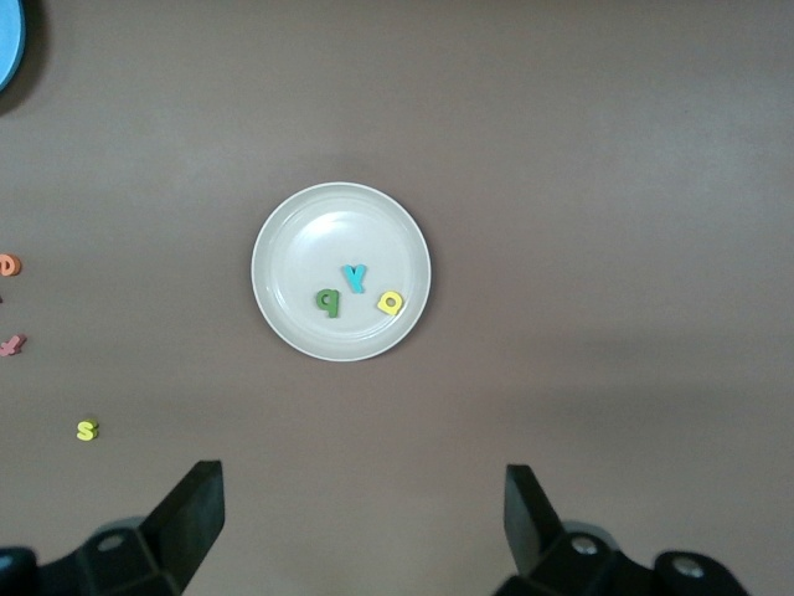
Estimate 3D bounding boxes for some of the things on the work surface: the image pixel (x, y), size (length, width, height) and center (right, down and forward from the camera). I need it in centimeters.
- white plate: [340, 271]; [19.5, 19.4, 1.9]; [-6.2, -2.8, 54.7] cm

